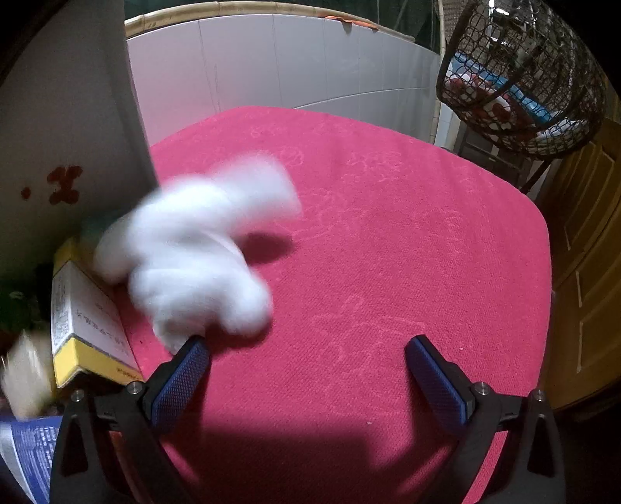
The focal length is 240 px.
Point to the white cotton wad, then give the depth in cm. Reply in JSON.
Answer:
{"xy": [198, 256], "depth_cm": 10.2}

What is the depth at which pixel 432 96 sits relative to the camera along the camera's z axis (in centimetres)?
116.8

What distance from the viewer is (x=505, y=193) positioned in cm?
19.5

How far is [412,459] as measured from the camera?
0.247 ft

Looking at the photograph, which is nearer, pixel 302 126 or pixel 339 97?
pixel 302 126

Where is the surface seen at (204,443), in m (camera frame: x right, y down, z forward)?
(-0.050, 0.086, 0.086)

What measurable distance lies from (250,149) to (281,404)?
0.883ft

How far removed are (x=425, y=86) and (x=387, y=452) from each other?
5.583 ft

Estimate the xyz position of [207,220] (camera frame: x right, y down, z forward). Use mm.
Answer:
(-48, -23, 107)

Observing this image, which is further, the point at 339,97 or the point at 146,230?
the point at 339,97

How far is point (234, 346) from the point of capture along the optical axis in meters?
0.119

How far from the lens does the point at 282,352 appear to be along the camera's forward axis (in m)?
0.117

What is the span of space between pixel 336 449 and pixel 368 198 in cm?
17.7

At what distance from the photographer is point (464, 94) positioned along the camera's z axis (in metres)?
0.509

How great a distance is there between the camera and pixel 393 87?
812 millimetres

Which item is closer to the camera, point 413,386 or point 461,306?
point 413,386

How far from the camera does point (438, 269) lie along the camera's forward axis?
0.140 meters

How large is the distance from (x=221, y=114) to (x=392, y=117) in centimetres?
91.3

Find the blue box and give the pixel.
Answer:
(26,454)
